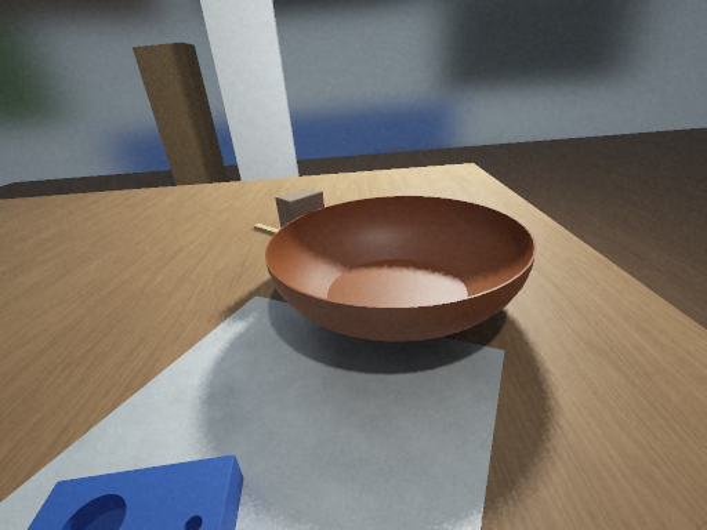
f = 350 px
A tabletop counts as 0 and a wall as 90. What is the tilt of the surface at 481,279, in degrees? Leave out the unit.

32

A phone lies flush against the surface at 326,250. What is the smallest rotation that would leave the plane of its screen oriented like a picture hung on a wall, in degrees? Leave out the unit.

48

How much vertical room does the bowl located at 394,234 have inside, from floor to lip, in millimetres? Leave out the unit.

54

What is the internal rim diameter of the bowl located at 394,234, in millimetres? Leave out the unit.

205

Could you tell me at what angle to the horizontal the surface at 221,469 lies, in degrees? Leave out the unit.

0

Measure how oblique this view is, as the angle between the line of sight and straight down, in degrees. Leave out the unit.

62

